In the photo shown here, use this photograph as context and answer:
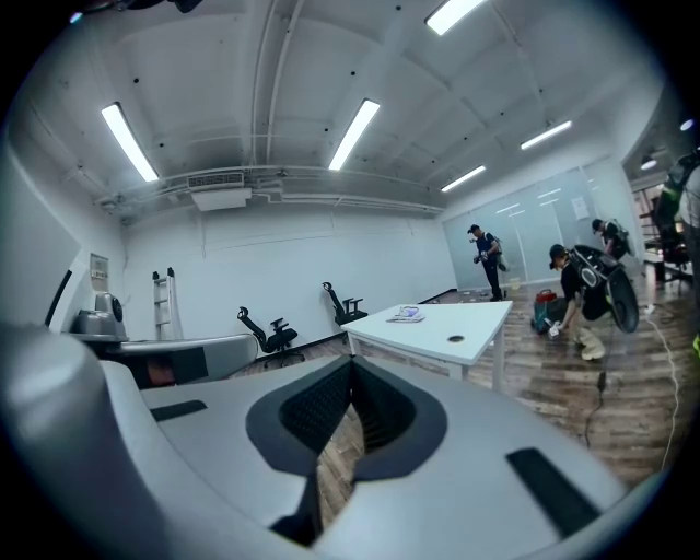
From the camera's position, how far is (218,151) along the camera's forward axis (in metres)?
1.805

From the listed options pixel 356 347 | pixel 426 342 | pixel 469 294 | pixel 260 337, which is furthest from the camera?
pixel 469 294

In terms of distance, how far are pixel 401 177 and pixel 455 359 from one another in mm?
4676

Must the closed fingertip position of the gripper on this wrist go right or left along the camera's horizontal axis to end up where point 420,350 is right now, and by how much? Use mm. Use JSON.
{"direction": "right", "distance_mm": 248}

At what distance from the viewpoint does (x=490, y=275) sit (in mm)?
2650

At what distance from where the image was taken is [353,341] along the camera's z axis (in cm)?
105.3

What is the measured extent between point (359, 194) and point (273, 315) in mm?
3138

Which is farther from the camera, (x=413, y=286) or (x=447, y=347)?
(x=413, y=286)

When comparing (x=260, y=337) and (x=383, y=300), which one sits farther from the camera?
(x=383, y=300)

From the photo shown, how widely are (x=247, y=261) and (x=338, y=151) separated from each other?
90.56 inches

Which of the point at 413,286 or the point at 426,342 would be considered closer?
the point at 426,342

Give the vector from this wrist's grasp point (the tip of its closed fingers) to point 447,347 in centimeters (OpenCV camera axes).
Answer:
(32.2, 17.8, 36.8)

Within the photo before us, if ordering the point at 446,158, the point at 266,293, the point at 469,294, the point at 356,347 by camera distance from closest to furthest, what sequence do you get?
the point at 356,347
the point at 266,293
the point at 446,158
the point at 469,294

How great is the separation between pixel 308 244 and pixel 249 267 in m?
1.184

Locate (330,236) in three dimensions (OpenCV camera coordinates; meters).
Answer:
(-0.439, -0.844, 3.378)

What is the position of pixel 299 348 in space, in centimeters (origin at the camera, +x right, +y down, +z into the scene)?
(-95.7, 129.5, 278.5)

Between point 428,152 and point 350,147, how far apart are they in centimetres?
262.9

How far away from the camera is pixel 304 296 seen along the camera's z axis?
117.02 inches

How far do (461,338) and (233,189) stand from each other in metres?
3.103

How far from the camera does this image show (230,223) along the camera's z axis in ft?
8.440

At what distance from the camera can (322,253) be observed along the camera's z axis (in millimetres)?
3243

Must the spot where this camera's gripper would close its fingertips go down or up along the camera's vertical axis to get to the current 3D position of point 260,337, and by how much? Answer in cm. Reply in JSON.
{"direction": "down", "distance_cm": 83.4}

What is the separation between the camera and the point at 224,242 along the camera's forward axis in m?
2.501

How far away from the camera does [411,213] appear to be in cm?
456.6

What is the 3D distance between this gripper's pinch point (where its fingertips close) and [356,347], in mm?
1039

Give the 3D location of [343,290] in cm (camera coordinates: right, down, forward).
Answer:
(-16.0, 26.9, 331.9)

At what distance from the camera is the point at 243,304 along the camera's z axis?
250.4 centimetres
